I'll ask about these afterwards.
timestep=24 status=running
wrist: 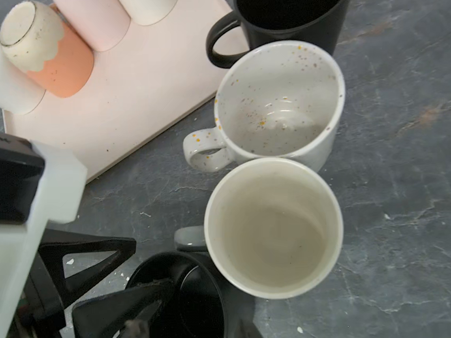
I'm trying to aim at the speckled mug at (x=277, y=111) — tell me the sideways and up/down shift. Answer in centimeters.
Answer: right: 9.4 cm; up: 2.5 cm
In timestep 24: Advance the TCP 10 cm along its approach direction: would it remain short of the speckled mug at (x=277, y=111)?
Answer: yes
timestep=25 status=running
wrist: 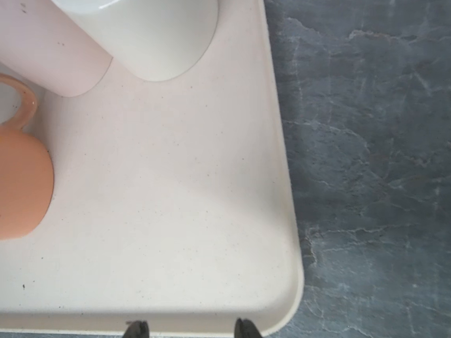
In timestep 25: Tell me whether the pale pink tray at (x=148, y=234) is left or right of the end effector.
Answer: left
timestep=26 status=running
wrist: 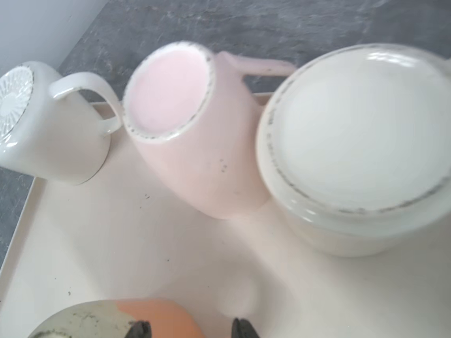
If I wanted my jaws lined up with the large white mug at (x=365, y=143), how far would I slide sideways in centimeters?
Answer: right: 7.0 cm
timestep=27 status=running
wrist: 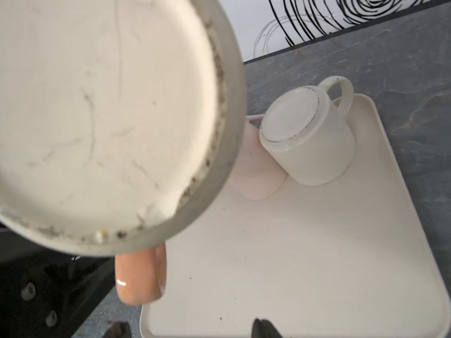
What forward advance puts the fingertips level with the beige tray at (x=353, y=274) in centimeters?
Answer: 12.6 cm
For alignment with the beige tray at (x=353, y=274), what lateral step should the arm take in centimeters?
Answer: right: 15.9 cm
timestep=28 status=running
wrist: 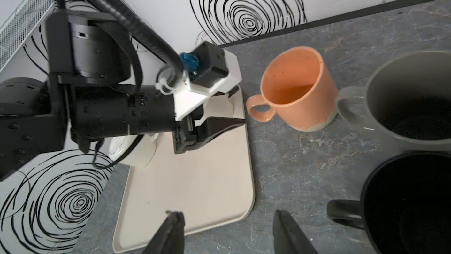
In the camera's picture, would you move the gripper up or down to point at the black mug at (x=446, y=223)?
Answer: down
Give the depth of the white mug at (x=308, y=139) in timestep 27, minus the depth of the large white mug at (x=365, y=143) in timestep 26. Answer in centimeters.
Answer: 16.6 cm
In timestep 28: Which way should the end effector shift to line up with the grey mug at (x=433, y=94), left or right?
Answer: right
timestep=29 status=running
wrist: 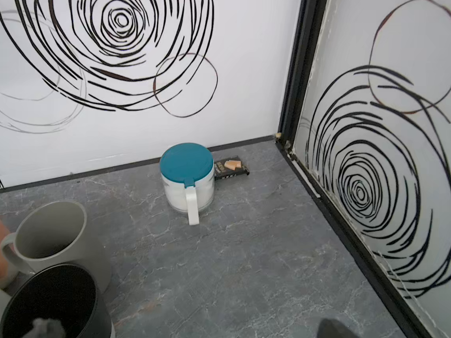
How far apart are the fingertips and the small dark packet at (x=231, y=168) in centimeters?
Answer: 41.2 cm
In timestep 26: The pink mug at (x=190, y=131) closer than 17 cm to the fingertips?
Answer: yes
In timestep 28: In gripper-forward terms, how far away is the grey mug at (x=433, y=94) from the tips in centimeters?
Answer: 12.0 cm
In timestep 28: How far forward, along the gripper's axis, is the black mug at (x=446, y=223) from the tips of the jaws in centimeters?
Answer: 6.5 cm
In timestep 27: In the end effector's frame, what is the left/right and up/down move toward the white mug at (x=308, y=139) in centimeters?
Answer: right: 12.3 cm; up: 0.2 cm
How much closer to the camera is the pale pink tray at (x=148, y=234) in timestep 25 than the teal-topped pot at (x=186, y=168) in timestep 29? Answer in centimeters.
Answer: 21.0 cm
